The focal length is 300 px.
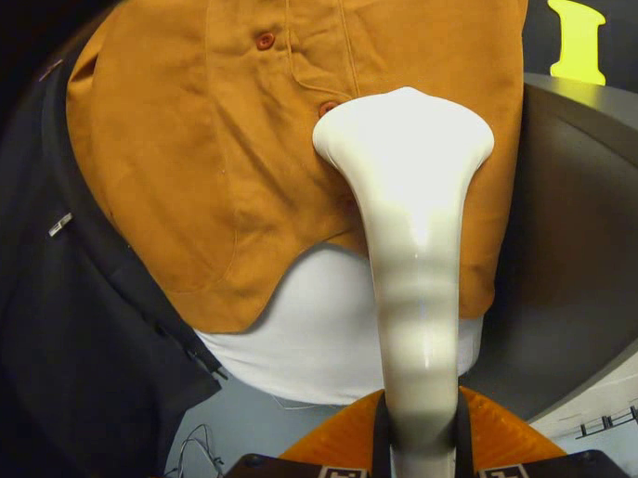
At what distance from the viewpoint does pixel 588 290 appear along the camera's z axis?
0.099 metres

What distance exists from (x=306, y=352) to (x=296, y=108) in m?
0.261

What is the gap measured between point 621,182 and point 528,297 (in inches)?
5.28

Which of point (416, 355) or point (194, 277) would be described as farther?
point (194, 277)

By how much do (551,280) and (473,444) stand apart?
0.124 m

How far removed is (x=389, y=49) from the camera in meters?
0.156

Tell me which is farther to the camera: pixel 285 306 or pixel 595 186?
pixel 285 306

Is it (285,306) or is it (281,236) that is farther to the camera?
(285,306)

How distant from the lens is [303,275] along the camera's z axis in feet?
0.854

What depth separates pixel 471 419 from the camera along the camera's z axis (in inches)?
3.49

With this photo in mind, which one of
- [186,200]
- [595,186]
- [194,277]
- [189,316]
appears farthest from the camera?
[189,316]

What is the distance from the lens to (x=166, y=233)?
25.3 cm

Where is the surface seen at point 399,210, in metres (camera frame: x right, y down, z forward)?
(0.032, -0.014, 0.119)

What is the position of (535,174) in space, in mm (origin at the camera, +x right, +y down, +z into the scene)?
(127, -50, 148)

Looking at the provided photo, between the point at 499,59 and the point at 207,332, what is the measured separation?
1.290 ft

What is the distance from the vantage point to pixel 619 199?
0.072 metres

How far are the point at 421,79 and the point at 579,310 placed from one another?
18.5cm

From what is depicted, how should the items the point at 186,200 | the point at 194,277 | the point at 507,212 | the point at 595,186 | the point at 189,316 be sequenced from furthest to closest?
the point at 189,316, the point at 194,277, the point at 186,200, the point at 507,212, the point at 595,186

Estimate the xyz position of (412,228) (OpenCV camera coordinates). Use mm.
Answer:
(36, -5, 115)

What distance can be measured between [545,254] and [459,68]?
0.489ft

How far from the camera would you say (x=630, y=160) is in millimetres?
62

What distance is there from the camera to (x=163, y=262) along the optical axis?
27.0 cm

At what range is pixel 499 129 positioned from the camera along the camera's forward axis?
160mm
